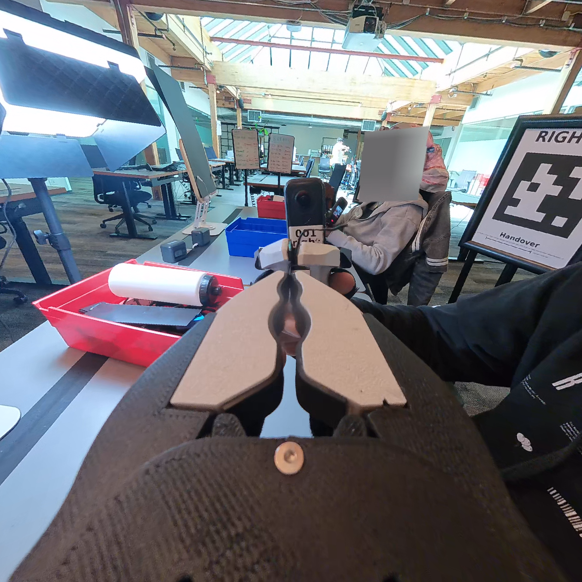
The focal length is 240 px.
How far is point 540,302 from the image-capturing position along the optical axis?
1.028ft

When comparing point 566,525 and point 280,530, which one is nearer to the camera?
point 280,530

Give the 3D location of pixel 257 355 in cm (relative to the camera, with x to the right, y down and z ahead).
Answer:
(-1.1, 2.0, 7.8)

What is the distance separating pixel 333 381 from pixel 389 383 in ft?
0.053

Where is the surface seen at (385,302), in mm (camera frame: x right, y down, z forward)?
(449, 54, 1160)

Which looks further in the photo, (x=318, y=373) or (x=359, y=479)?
(x=318, y=373)

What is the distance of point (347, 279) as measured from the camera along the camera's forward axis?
0.748 feet

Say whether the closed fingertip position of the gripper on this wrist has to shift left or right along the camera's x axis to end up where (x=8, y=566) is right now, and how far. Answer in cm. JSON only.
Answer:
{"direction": "left", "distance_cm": 25.9}

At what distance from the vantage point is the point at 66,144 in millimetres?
506

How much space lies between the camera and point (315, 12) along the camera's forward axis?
3.770m

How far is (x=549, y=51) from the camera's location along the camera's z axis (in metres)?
4.073

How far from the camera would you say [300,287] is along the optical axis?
11.2cm

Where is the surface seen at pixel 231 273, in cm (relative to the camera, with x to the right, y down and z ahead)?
(-19.3, -5.7, 79.0)

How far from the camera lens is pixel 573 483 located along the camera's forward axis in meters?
0.241

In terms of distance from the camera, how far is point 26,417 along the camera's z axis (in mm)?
343

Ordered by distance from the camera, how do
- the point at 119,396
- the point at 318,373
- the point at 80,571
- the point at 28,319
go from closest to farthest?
the point at 80,571, the point at 318,373, the point at 119,396, the point at 28,319

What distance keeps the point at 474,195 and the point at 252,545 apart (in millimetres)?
5176

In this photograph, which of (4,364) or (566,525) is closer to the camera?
(566,525)

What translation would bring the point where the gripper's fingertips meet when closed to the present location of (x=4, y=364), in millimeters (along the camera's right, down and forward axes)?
(-492, 135, 276)

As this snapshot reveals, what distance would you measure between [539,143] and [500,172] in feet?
0.258

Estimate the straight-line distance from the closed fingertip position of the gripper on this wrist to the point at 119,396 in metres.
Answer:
0.398

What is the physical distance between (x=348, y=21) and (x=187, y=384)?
5678mm

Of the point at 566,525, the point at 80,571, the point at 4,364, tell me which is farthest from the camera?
the point at 4,364

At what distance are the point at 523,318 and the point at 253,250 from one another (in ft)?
2.445

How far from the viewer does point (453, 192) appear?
4.122m

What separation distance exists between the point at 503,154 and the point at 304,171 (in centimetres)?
347.6

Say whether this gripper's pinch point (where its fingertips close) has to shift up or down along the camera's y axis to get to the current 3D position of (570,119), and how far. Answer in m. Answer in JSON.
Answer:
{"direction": "up", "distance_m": 0.335}
